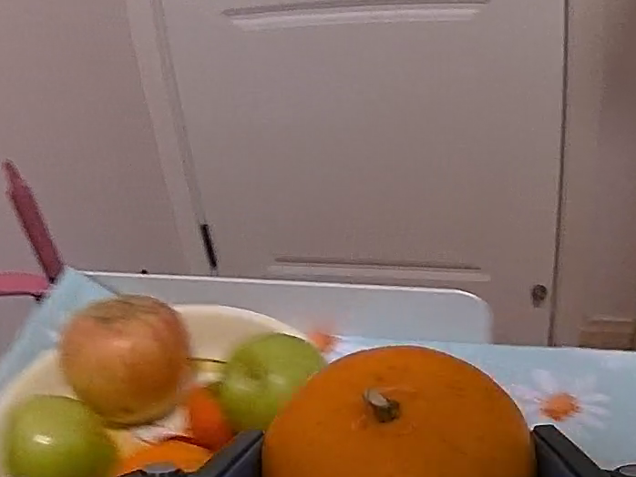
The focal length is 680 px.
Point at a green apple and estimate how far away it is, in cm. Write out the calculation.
Position in the image: (269, 366)
Opposite edges: (226, 416), (297, 337)
Size in the image = sqrt((297 - 226)^2 + (416 - 337)^2) = 106 px
True size: about 4.9 cm
Distance = focal length * true size / size in the image = 680 * 4.9 / 106 = 31.4 cm
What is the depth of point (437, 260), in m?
1.433
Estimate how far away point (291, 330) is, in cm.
38.9
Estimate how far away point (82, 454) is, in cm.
29.4
